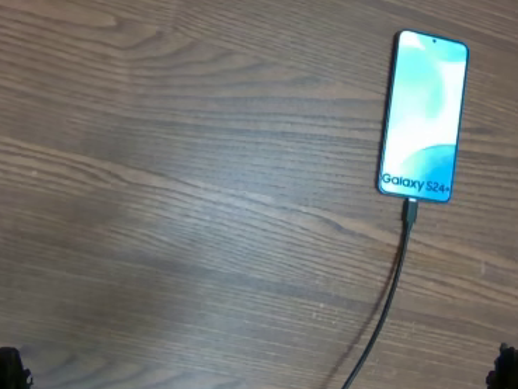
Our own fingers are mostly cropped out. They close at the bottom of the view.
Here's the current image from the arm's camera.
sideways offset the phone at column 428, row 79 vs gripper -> Right by 0.173 m.
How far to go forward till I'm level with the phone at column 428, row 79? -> 0.373 m.
